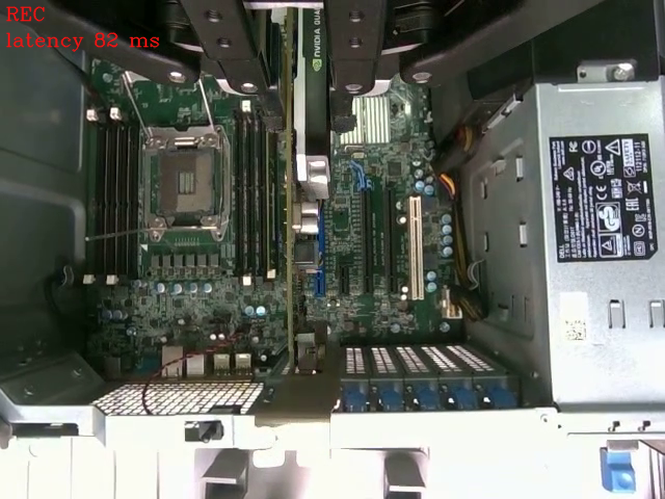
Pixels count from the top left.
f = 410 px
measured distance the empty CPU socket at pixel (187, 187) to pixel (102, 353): 16.3 centimeters.
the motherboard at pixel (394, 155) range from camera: 35.5 centimeters.
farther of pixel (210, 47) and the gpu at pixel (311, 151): The gpu at pixel (311, 151).
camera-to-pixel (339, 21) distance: 7.6 centimeters.
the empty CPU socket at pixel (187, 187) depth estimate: 35.8 centimeters.
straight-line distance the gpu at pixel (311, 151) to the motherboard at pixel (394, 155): 23.5 centimeters.
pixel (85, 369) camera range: 29.8 centimeters.
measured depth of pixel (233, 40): 8.3 centimeters.
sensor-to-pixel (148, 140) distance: 35.8 centimeters.
